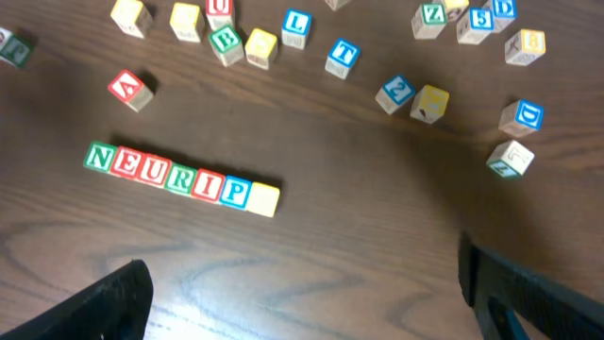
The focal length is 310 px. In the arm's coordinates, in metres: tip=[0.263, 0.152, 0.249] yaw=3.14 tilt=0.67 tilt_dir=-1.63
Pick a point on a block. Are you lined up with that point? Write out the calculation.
Block: at (344, 52)
Going straight down, the gripper lands at: (289, 254)
Offset right in the image ≈ 0.062 m
Offset up in the image ≈ 0.231 m
Image right, in the arm's axes = (cos(yaw), sin(yaw)) = (cos(3.14), sin(3.14)) = (-1.000, 0.002)
Image up, in the arm's axes = (-sin(yaw), cos(yaw)) = (-0.002, -1.000)
Move = offset right × image right + offset up × image up = 0.062 × (-1.000, 0.002) + 0.231 × (-0.002, -1.000) = (-0.062, -0.231) m
New position = tip + move = (0.263, 0.152) + (-0.062, -0.231) = (0.201, -0.079) m
Distance to move = √((-0.062)² + (-0.231)²) = 0.239 m
Lined up (within 0.02 m)? 0.239 ≥ 0.02, so no
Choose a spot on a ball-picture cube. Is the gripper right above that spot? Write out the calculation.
Ball-picture cube: at (397, 91)
Going straight down, the gripper lands at: (289, 254)
Offset right in the image ≈ 0.123 m
Offset up in the image ≈ 0.184 m
Image right, in the arm's axes = (cos(yaw), sin(yaw)) = (cos(3.14), sin(3.14)) = (-1.000, 0.002)
Image up, in the arm's axes = (-sin(yaw), cos(yaw)) = (-0.002, -1.000)
Move = offset right × image right + offset up × image up = 0.123 × (-1.000, 0.002) + 0.184 × (-0.002, -1.000) = (-0.123, -0.184) m
New position = tip + move = (0.263, 0.152) + (-0.123, -0.184) = (0.140, -0.032) m
Distance to move = √((-0.123)² + (-0.184)²) = 0.221 m
Lined up (within 0.02 m)? 0.221 ≥ 0.02, so no
